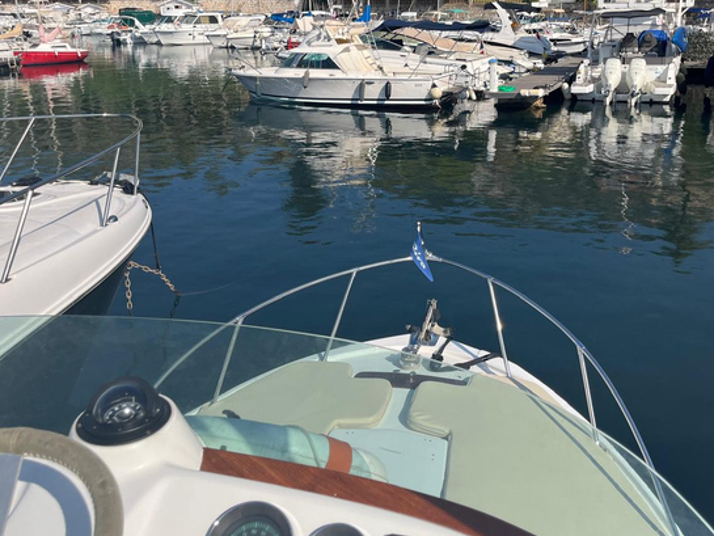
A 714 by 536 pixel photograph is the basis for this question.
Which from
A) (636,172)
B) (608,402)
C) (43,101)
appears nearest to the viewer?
(608,402)

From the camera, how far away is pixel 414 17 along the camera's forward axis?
52.7 metres

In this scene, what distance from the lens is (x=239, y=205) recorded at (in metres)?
16.0

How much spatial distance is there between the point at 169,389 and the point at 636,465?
93.9 inches

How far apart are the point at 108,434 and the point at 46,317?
163 cm

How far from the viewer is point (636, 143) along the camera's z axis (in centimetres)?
2136

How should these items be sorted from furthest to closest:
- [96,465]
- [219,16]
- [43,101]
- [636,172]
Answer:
[219,16] → [43,101] → [636,172] → [96,465]

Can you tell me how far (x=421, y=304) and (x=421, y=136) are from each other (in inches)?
503

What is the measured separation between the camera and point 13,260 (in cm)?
714

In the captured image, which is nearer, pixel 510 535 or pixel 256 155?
pixel 510 535

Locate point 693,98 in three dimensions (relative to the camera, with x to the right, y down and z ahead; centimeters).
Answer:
(1340, -672, 2974)

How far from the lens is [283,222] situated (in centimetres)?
1487

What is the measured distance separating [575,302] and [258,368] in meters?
7.71

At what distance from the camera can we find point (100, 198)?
30.8 ft

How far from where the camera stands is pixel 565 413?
4154mm

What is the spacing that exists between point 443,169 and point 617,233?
19.9ft

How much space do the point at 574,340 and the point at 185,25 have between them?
58209 mm

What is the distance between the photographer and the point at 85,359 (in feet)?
11.9

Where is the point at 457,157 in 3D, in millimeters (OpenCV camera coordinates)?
(2657, -2897, 19963)

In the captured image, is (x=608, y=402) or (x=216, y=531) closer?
(x=216, y=531)

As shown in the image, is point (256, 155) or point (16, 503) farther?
point (256, 155)

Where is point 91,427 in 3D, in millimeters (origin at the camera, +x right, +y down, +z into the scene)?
(-863, 518, 2544)

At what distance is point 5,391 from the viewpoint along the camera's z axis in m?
3.35
